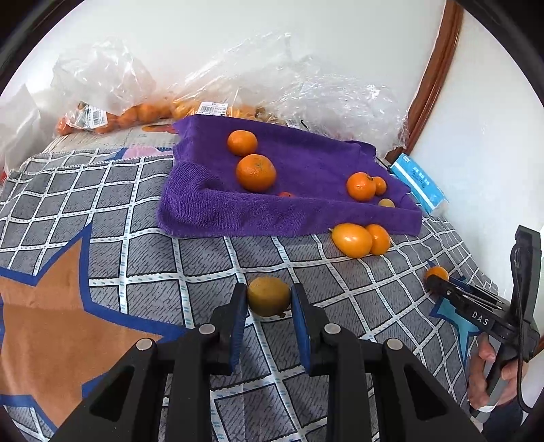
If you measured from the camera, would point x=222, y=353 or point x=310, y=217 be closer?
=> Point x=222, y=353.
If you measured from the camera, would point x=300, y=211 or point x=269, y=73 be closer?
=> Point x=300, y=211.
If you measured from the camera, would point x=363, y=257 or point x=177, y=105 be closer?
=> Point x=363, y=257.
